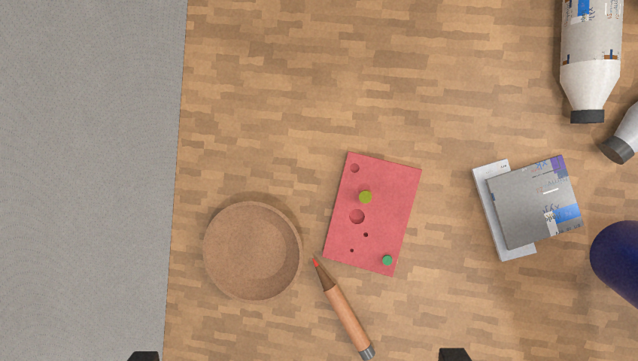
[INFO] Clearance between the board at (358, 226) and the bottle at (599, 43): 6in
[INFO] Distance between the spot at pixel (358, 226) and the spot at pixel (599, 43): 12in
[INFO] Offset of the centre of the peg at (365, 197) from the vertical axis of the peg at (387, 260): 3in
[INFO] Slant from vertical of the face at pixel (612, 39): 71°
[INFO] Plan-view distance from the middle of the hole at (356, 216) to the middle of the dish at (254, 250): 5in
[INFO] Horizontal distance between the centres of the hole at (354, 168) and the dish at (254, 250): 7in
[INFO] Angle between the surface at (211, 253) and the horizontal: 47°
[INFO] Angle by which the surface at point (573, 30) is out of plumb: 32°
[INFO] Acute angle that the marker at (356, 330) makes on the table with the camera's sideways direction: 59°
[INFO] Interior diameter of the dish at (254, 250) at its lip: 5in
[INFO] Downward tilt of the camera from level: 79°
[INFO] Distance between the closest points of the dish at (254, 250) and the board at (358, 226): 1in
